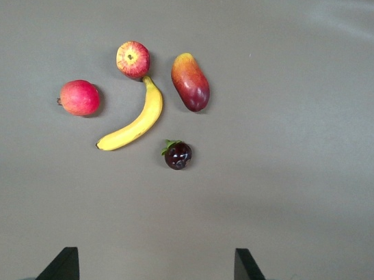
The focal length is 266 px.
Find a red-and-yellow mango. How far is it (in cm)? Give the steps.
Position in the image: (191, 82)
Endpoints: (176, 57), (204, 108)
Size in the image = √((204 - 176)² + (108 - 57)²) = 58 px
Real size ≈ 11.9 cm
Depth = focal length · real size / size in the image = 266 · 11.9 / 58 = 54.6 cm
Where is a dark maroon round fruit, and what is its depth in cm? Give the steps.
Position in the image: (178, 155)
Endpoints: (168, 165), (188, 145)
Size in the image = √((188 - 168)² + (165 - 145)²) = 28 px
Real size ≈ 6.1 cm
Depth = focal length · real size / size in the image = 266 · 6.1 / 28 = 57.9 cm
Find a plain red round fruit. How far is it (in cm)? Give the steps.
Position in the image: (80, 97)
Endpoints: (59, 98), (100, 98)
Size in the image = 100 - 59 = 41 px
Real size ≈ 8.2 cm
Depth = focal length · real size / size in the image = 266 · 8.2 / 41 = 53.2 cm
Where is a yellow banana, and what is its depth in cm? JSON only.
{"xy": [133, 125], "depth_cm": 56.6}
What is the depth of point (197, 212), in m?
0.624
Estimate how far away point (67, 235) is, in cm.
64.5
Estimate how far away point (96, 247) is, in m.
0.647
